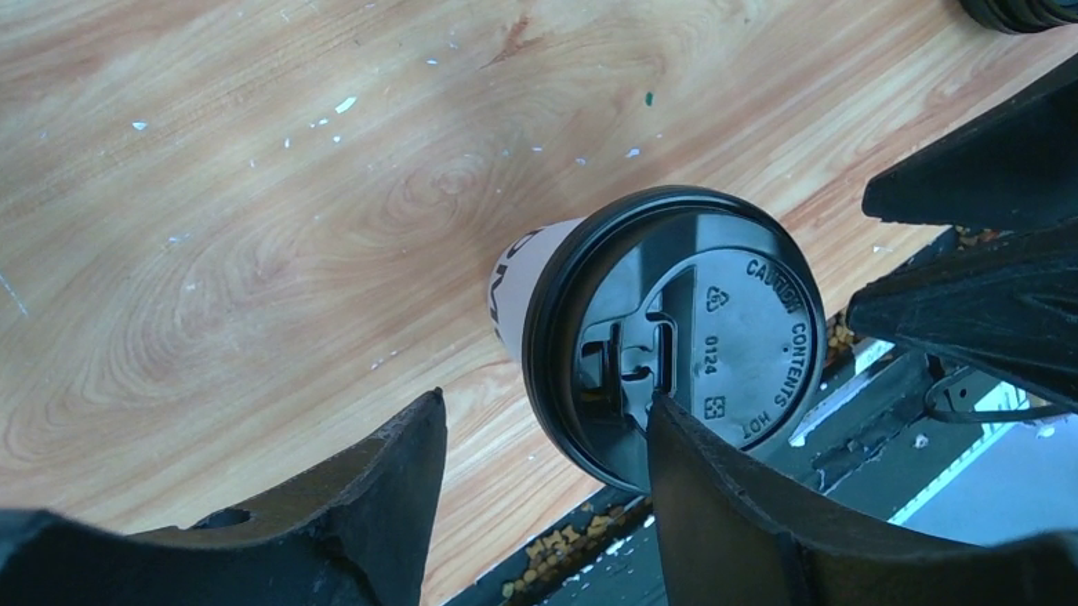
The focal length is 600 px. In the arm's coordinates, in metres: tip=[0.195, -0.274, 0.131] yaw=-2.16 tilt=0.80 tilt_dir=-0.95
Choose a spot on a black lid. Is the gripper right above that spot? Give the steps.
Black lid: pixel (677, 303)
Spot straight below the gripper: (538, 400)
Gap right in the image ~ 0.035 m
Gap up in the image ~ 0.026 m
Image right, in the arm's axes = (cos(yaw), sin(yaw)) = (cos(-2.16), sin(-2.16)) = (-0.556, -0.831)
Image up, in the arm's axes = (-sin(yaw), cos(yaw)) = (0.831, -0.556)
Move = gap right * image right + gap up * image up = 0.035 * (-0.556, -0.831) + 0.026 * (0.831, -0.556) = (0.002, -0.044) m
New position = tip + move = (0.195, -0.274) + (0.002, -0.044) = (0.197, -0.318) m
Length of the move = sqrt(0.002**2 + (-0.044)**2) = 0.044 m
Lined up (within 0.02 m)? 0.044 >= 0.02, so no
